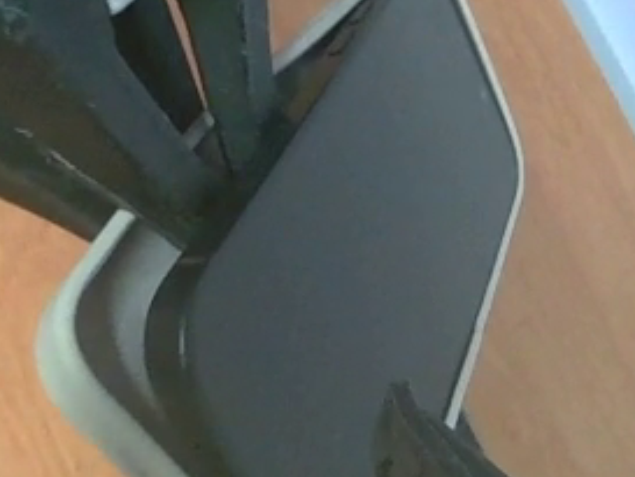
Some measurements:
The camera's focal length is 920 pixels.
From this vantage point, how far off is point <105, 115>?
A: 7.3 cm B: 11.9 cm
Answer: B: 11.9 cm
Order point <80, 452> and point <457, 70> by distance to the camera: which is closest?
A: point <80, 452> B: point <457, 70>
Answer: B: point <457, 70>
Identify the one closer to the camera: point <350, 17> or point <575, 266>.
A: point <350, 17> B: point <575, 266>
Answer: A: point <350, 17>
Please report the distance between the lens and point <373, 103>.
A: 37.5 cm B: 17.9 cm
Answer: B: 17.9 cm
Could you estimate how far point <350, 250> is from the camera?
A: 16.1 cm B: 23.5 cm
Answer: A: 16.1 cm
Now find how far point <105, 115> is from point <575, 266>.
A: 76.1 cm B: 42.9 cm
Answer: B: 42.9 cm
